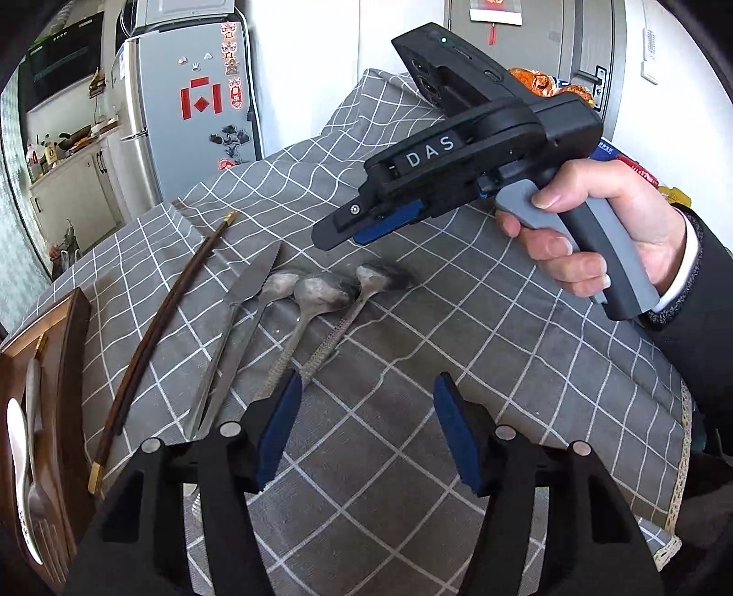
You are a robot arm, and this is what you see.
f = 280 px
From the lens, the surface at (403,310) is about 18.8 cm away.
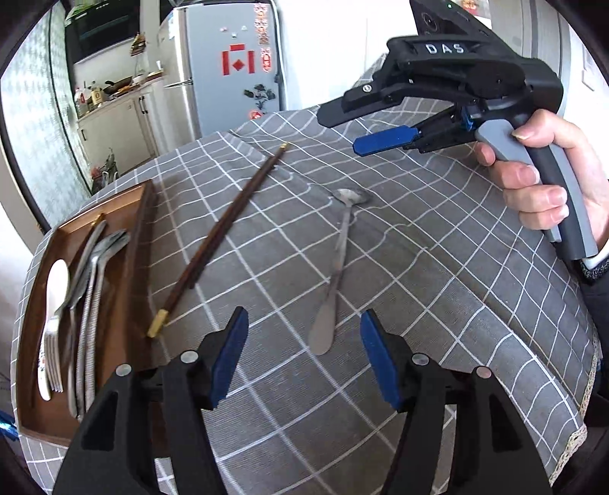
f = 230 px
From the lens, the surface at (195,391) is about 6.0 cm away.
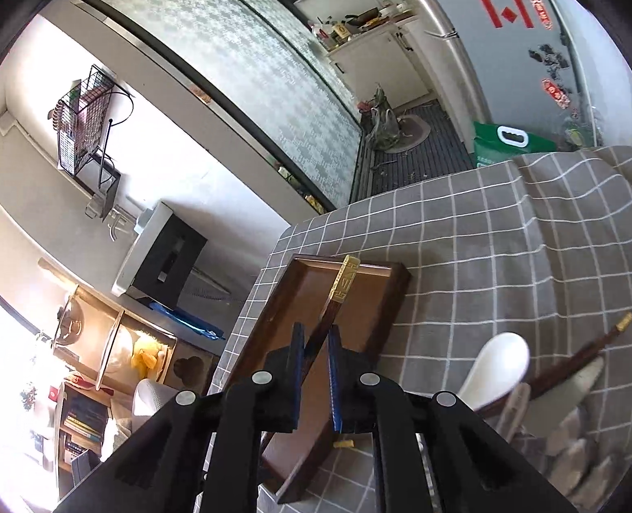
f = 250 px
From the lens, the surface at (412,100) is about 155.6 cm away.
